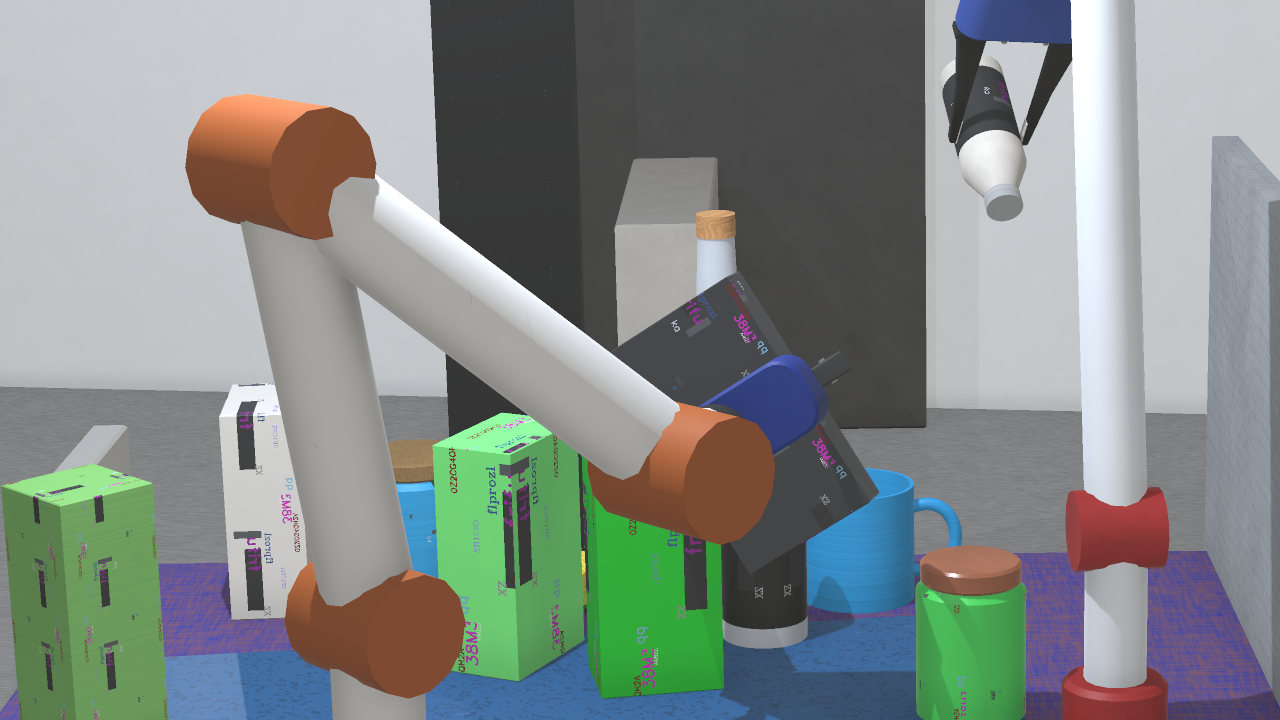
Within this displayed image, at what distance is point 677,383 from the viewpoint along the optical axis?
6.499ft

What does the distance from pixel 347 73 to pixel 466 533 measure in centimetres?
334.5

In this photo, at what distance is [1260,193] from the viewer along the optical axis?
2093mm

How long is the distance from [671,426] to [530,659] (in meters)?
0.474

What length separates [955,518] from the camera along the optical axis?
2.276 m

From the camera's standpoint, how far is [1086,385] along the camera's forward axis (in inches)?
77.55

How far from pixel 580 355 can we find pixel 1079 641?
2.083ft

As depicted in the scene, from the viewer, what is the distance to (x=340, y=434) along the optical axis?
172.6 centimetres

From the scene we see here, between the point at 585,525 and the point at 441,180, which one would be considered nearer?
the point at 585,525

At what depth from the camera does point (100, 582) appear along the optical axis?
1.951 m

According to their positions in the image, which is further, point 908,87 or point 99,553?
point 908,87

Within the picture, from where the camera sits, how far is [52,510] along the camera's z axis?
1.927 m

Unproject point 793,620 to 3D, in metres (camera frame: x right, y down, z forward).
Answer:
(0.113, 0.192, 2.190)

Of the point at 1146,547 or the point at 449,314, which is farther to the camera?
the point at 1146,547

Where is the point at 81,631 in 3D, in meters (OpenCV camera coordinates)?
(-0.366, 0.178, 1.946)

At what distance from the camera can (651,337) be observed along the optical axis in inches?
78.00

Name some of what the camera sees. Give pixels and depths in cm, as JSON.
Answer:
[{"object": "mug", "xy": [872, 550], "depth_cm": 225.3}, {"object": "bottle", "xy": [989, 139], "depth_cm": 240.7}]

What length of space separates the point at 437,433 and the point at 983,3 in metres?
3.025
